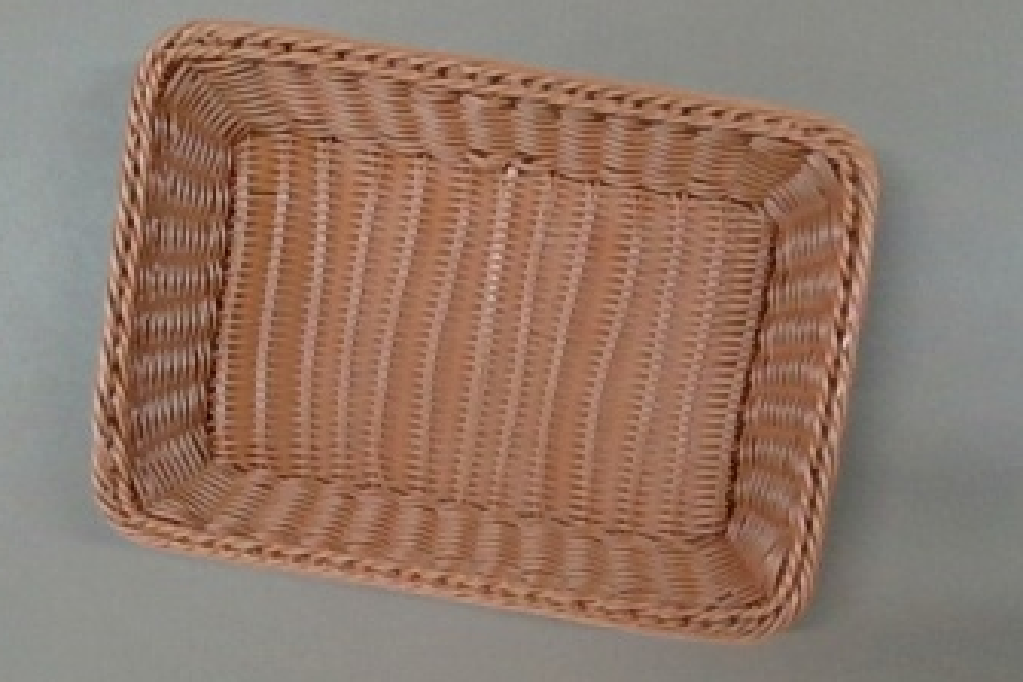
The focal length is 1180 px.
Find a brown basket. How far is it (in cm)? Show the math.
Position in the image: (479, 330)
Opposite edges: (111, 272), (844, 390)
Size in pixels = sqrt((844 - 111)**2 + (390 - 272)**2) = 742 px
Physical size ~ 34.5 cm
Depth = focal length * physical size / size in pixels = 1180 * 34.5 / 742 = 54.9 cm
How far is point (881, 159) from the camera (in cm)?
58.7
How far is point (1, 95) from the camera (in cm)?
59.7
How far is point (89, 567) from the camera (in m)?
0.62
